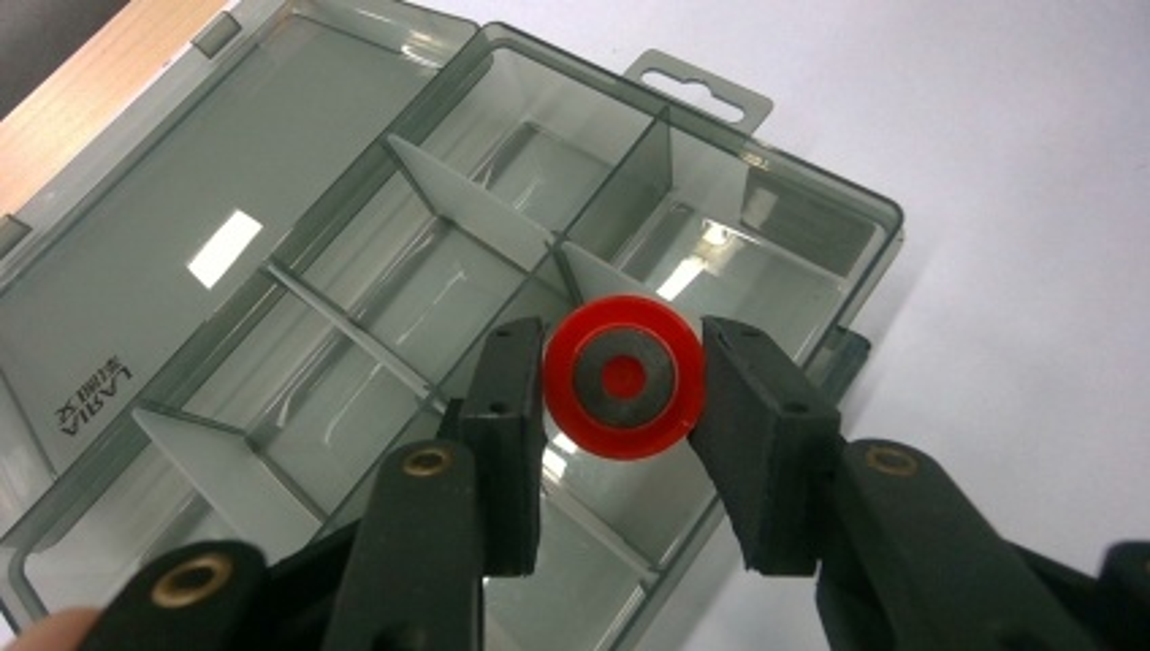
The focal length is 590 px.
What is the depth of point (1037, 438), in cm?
14.7
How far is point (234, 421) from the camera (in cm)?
18.6
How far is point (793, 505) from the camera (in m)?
0.073
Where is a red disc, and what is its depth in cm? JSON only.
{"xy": [636, 313], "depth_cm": 8.8}
